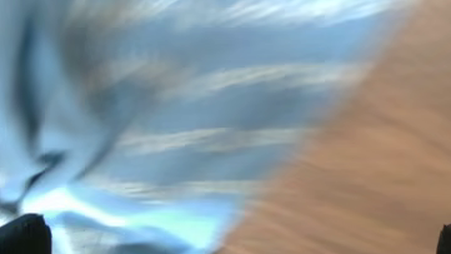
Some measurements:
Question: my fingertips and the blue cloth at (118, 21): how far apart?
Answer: Roughly 8.4 cm.

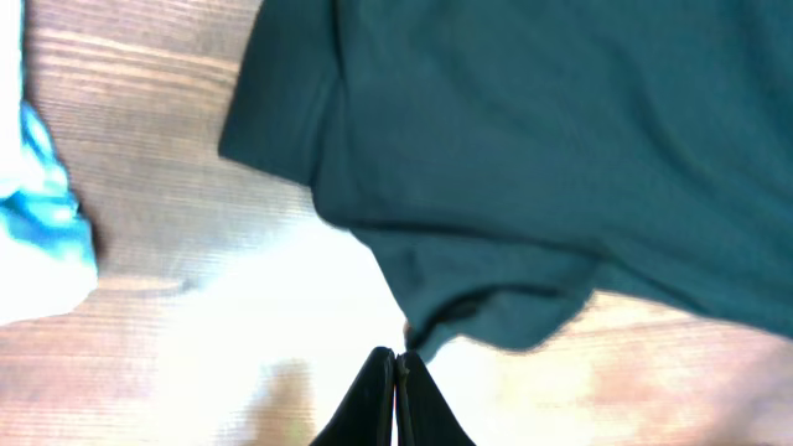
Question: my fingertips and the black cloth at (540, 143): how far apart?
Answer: Roughly 26.4 cm.

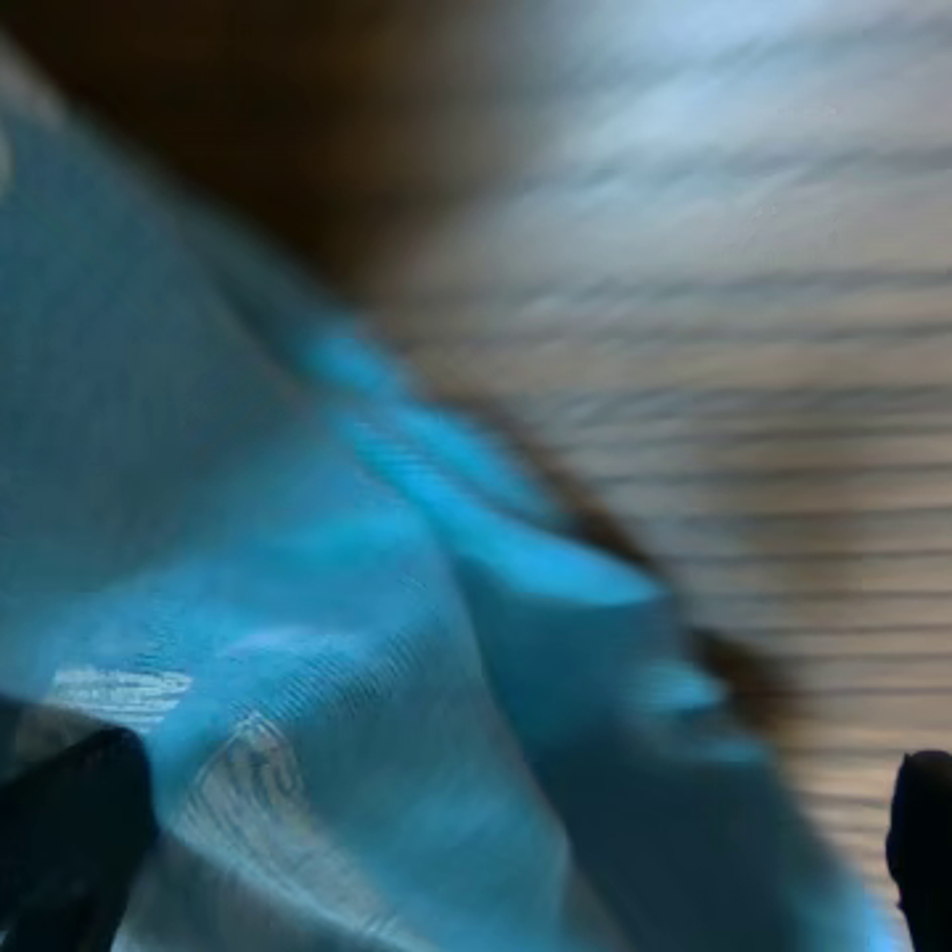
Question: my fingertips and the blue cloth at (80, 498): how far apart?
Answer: Roughly 5.6 cm.

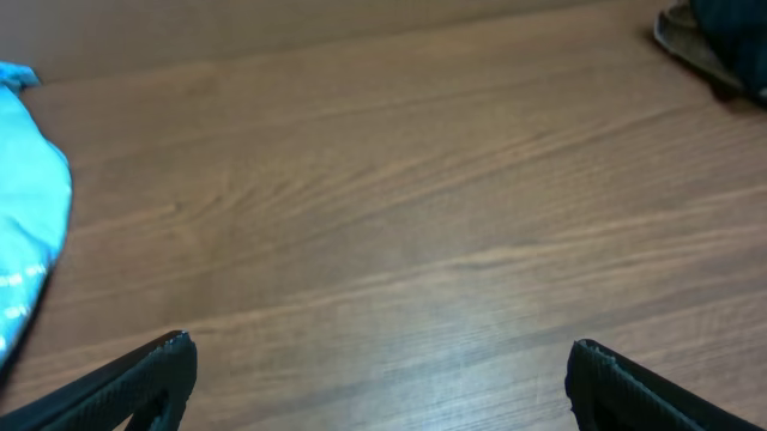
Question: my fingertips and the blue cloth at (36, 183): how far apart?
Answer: Roughly 41.7 cm.

